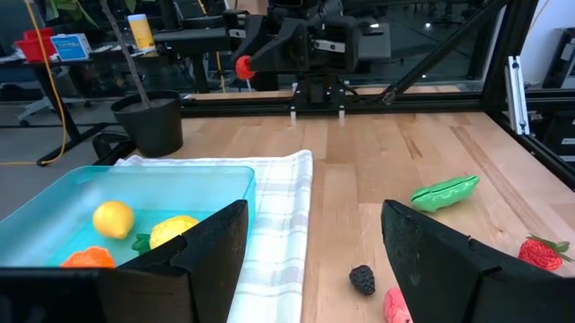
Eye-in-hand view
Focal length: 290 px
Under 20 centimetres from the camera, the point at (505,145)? No.
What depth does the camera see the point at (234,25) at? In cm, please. Along the camera's viewing axis, the point at (234,25) is 39.1 centimetres out.
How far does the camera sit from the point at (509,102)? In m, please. The range from the camera to the point at (509,102) is 0.535 metres.
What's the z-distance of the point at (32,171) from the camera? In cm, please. The point at (32,171) is at a depth of 220.0 centimetres.
